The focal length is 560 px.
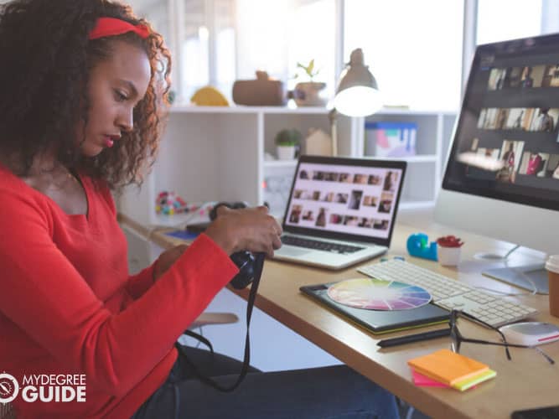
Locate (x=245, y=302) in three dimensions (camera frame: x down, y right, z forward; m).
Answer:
(0.34, -0.13, 2.06)

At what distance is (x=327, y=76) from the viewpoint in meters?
3.10

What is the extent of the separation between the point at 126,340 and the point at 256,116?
4.18 feet

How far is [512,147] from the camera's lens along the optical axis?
1.21m

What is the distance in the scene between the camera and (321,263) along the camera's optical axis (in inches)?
47.7

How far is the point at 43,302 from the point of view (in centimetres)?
73

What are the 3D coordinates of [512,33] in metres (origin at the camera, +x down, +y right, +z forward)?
(-0.65, 0.86, 2.03)

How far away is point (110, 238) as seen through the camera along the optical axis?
3.35 feet

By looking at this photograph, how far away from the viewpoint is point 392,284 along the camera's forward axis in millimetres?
1066

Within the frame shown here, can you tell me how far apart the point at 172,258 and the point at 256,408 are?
0.38 m

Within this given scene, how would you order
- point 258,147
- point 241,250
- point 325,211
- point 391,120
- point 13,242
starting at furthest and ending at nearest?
point 391,120 > point 258,147 > point 325,211 > point 241,250 > point 13,242

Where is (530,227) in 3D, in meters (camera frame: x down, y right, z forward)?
(0.04, 0.52, 1.14)

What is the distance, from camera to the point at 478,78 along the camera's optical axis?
132cm

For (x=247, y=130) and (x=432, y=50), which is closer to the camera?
(x=247, y=130)

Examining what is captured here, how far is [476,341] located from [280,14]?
13.8ft

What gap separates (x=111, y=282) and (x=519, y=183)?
85 centimetres

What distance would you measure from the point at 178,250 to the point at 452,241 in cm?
61

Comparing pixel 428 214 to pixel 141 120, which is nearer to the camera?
pixel 141 120

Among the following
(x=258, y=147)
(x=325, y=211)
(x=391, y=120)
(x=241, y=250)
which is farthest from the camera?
(x=391, y=120)

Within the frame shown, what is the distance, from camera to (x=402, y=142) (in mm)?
2249

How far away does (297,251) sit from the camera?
4.35ft

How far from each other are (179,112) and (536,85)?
1.36 meters

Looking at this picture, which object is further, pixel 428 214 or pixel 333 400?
pixel 428 214
